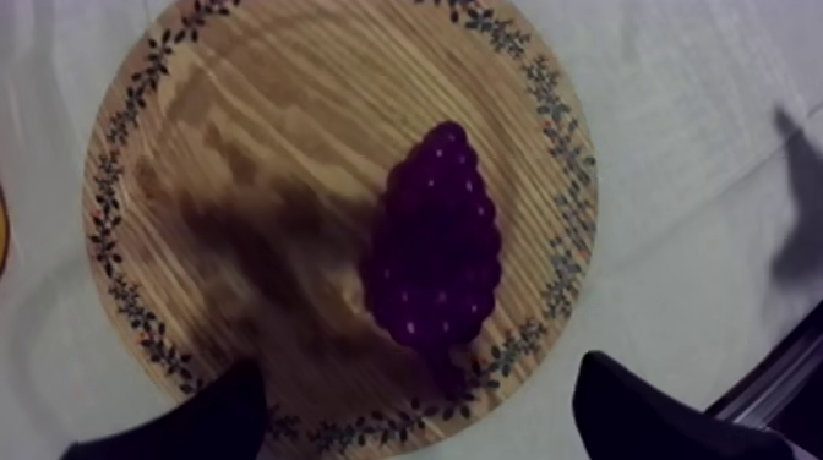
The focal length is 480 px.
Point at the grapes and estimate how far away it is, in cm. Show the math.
Pixel: (437, 239)
Endpoints: (410, 346), (469, 145)
Size in pixels = √((469 − 410)² + (346 − 145)²) = 209 px
Actual size ≈ 12.5 cm
Distance from the camera = focal length × actual size ÷ size in pixels = 480 × 12.5 ÷ 209 = 28.7 cm
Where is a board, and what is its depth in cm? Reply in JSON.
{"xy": [270, 109], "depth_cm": 27.5}
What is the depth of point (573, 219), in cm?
27.7
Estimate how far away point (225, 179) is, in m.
0.277
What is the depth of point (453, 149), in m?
0.274
